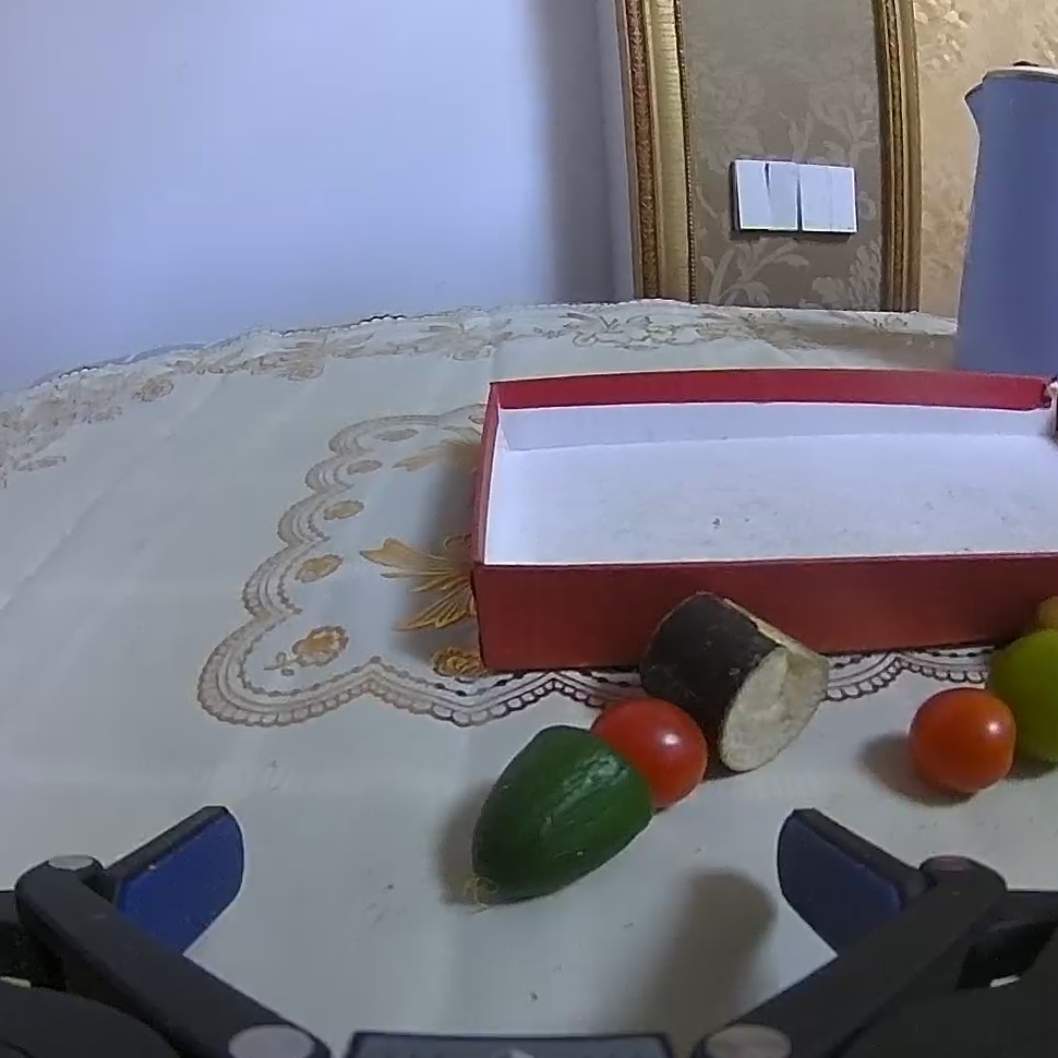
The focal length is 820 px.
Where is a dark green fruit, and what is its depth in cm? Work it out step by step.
Pixel: (566, 805)
Endpoints: (500, 775), (593, 869)
Apparent size = √((593 - 500)² + (869 - 775)²) = 132 px
Physical size ≈ 2.7 cm
Distance from the camera = focal length · physical size / apparent size = 820 · 2.7 / 132 = 16.8 cm
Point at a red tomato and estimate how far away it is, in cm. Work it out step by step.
Pixel: (651, 736)
Endpoints: (622, 701), (695, 787)
Apparent size = √((695 - 622)² + (787 - 701)²) = 113 px
Physical size ≈ 2.6 cm
Distance from the camera = focal length · physical size / apparent size = 820 · 2.6 / 113 = 18.9 cm
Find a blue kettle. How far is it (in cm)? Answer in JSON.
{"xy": [1057, 293], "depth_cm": 41.4}
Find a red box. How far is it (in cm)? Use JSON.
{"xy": [869, 509], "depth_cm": 31.4}
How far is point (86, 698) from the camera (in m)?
0.241
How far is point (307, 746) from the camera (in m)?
0.214
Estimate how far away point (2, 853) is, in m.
0.180
